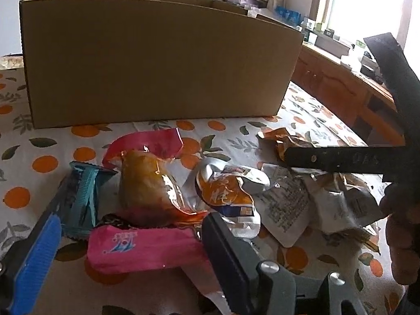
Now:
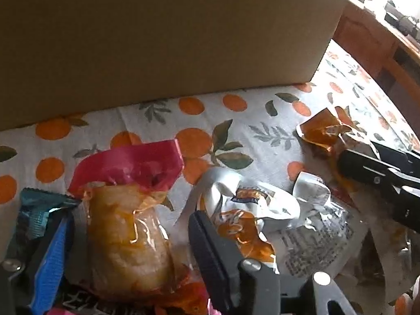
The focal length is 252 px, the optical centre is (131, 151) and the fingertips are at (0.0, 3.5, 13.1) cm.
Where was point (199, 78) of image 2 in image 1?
[191, 107]
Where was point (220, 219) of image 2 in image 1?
[213, 179]
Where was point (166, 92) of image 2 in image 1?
[167, 115]
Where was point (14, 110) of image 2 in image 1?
[58, 112]
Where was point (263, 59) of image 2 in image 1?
[237, 97]
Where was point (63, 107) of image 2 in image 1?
[93, 117]
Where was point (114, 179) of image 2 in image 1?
[139, 151]
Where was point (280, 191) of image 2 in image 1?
[253, 169]
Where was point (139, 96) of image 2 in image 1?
[148, 115]
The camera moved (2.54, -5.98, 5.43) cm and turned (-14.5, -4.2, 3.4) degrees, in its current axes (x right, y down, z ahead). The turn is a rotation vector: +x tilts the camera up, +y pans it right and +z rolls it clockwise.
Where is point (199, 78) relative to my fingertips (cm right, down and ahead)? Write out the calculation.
Same point in image 1: (191, 107)
Lens distortion: small
With the camera's turn undone = (191, 107) rotated by (14.5, 4.2, -3.4) degrees = (212, 30)
Parallax in y = 30 − 78 = -48 px
Pixels from centre = 30 − 151 = -121 px
Depth = (focal length × move down − pixels from centre × move ahead) ÷ parallax = (252 × (-5.98) − (-121) × 5.43) ÷ (-48) = (-1506.96 − (-657.03)) ÷ (-48) = -849.93 ÷ (-48) = 17.7 cm
Right of the camera ≈ 5.0 cm
Down from the camera ≈ -5.4 cm
From the fingertips = (right, down, depth) − fingertips = (5.0, -5.4, 17.7) − (0.0, 3.5, 13.1) = (5.0, -8.9, 4.6) cm
Between the fingers? no
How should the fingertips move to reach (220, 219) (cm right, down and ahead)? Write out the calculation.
Same point in image 1: (213, 179)
Lens distortion: small
With the camera's turn undone = (213, 179) rotated by (14.5, 4.2, -3.4) degrees = (234, 109)
Parallax in y = 109 − 219 = -110 px
Pixels from centre = 109 − 151 = -42 px
Depth = (focal length × move down − pixels from centre × move ahead) ÷ parallax = (252 × (-5.98) − (-42) × 5.43) ÷ (-110) = (-1506.96 − (-228.06)) ÷ (-110) = -1278.9 ÷ (-110) = 11.6 cm
Right of the camera ≈ 4.4 cm
Down from the camera ≈ 3.4 cm
From the fingertips = (right, down, depth) − fingertips = (4.4, 3.4, 11.6) − (0.0, 3.5, 13.1) = (4.4, -0.1, -1.5) cm
Between the fingers? maybe
